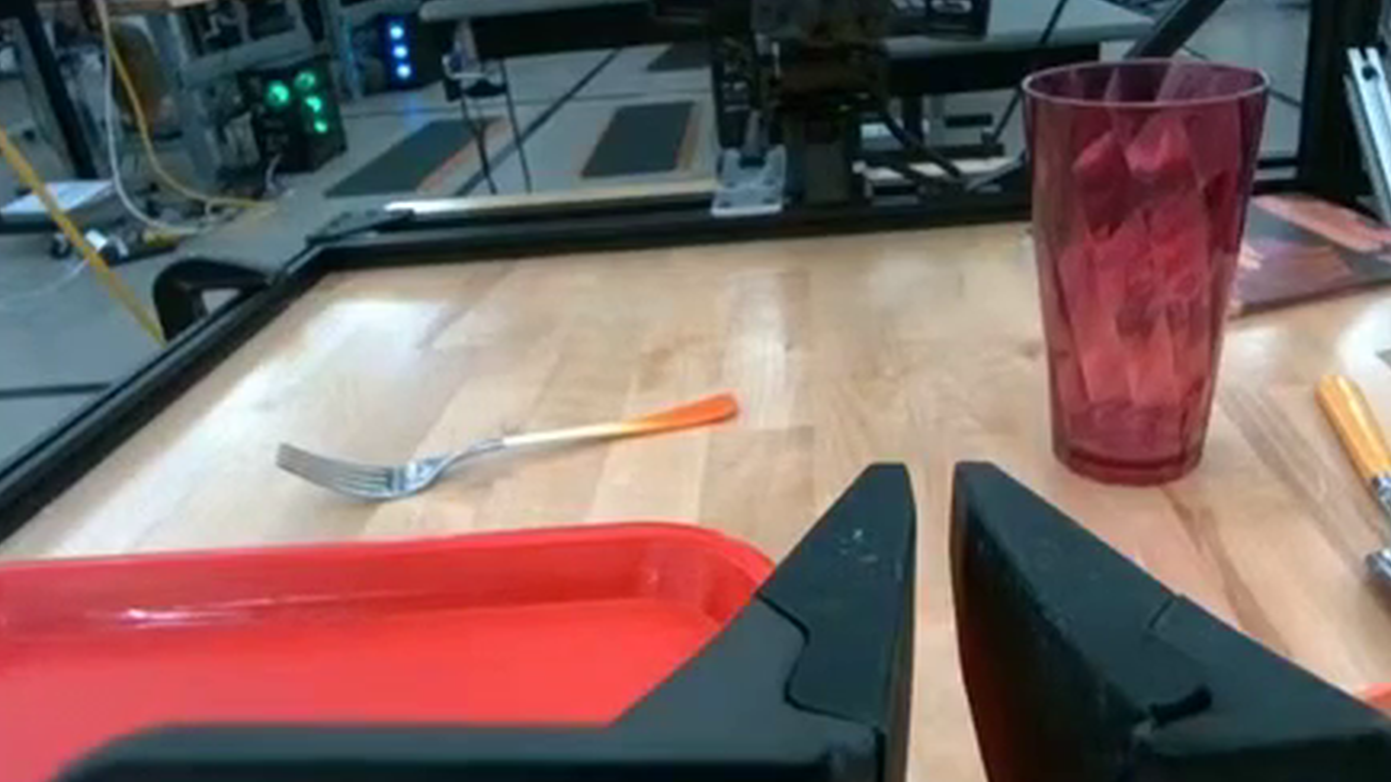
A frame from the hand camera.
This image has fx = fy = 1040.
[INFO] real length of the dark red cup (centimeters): 17.6
